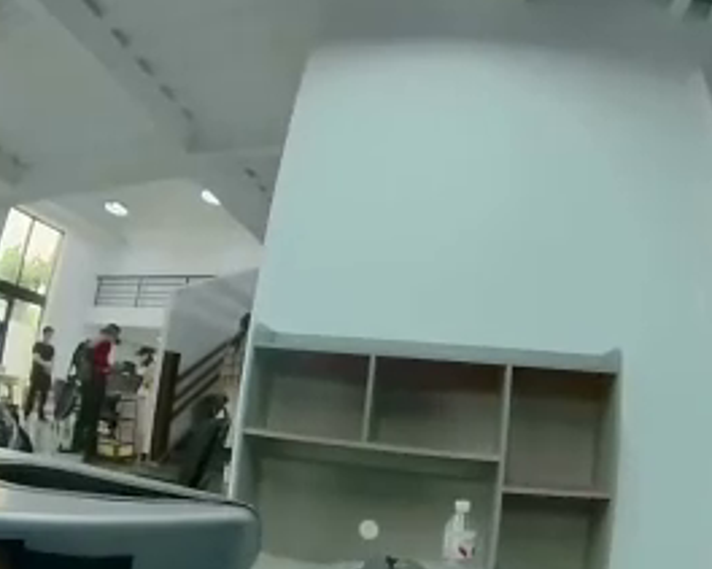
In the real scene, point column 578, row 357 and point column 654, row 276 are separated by 39.2 cm, point to point.
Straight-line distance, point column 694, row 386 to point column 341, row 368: 94.2 cm.
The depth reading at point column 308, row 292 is 116.5 cm.
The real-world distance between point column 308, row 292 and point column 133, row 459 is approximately 383.3 cm.
